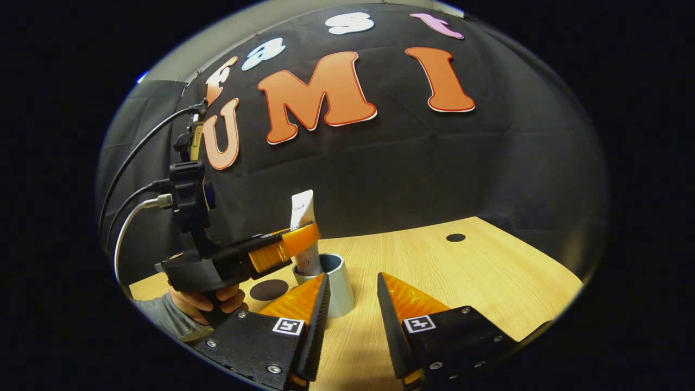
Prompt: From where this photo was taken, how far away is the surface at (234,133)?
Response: Roughly 58.0 centimeters from the viewpoint.

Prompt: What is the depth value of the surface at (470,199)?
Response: About 45.2 centimeters from the camera.

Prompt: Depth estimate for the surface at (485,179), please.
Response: 41.4 centimeters from the camera.

